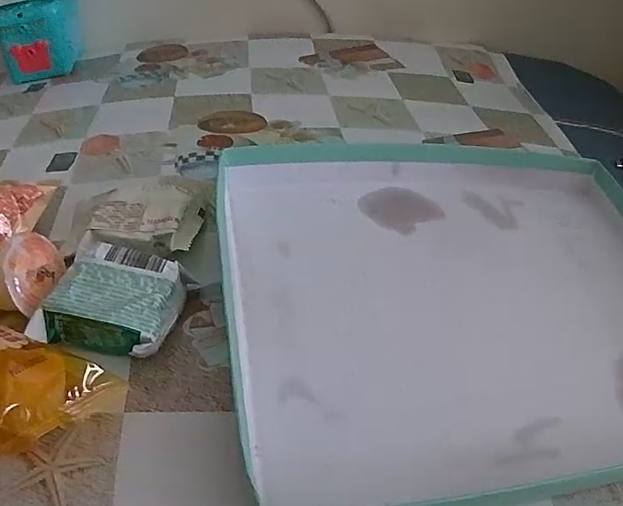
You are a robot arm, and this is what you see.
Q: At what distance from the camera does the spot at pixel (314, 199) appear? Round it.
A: about 0.34 meters
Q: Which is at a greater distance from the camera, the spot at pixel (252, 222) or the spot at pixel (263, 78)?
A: the spot at pixel (263, 78)
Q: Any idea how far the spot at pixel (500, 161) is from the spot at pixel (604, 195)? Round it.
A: about 0.09 meters
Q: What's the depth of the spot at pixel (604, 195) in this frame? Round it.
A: about 0.37 meters
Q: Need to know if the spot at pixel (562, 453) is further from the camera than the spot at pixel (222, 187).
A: nope
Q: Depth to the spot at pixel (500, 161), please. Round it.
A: about 0.37 meters
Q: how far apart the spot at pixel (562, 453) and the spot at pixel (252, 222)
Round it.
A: about 0.22 meters
